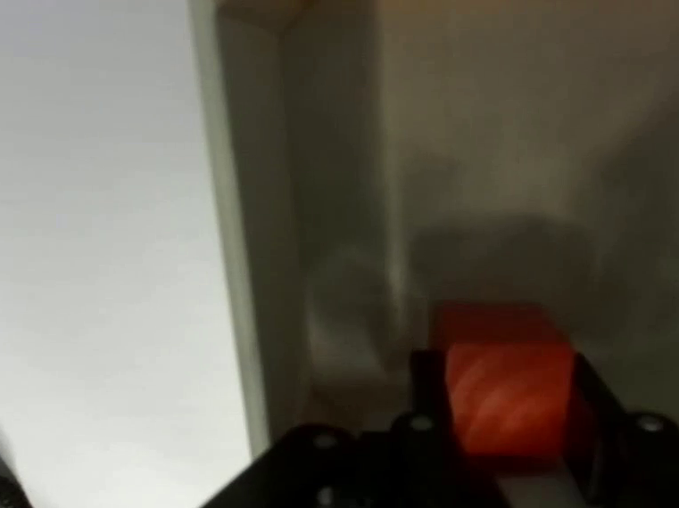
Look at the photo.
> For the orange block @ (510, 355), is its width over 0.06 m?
No
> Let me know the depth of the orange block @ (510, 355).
15.0 cm
